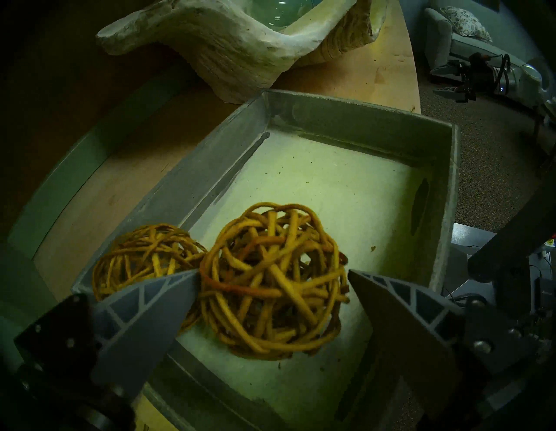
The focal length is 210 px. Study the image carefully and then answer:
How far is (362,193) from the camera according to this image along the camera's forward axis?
190 mm

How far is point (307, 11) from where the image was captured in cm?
27.7

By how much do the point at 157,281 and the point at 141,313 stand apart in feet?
0.06

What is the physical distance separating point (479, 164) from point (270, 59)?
1.57 m

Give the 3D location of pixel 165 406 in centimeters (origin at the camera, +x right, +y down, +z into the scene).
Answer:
(-5.5, 9.3, 8.3)

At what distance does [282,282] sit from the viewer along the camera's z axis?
0.08m

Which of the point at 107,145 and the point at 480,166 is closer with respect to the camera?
the point at 107,145

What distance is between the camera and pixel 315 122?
23.2 cm

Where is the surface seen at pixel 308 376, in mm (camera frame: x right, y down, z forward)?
(19, 100, 121)

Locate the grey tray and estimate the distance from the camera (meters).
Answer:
[376,116], 0.191 meters

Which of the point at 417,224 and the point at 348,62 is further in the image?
the point at 348,62

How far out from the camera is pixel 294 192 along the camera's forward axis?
8.02 inches

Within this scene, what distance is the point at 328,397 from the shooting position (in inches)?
4.42

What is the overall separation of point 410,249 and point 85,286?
24.7 centimetres

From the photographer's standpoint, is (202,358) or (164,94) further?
(164,94)

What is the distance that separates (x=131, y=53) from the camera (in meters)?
0.29

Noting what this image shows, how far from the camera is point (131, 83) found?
311 millimetres

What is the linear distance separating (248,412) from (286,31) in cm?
34.5
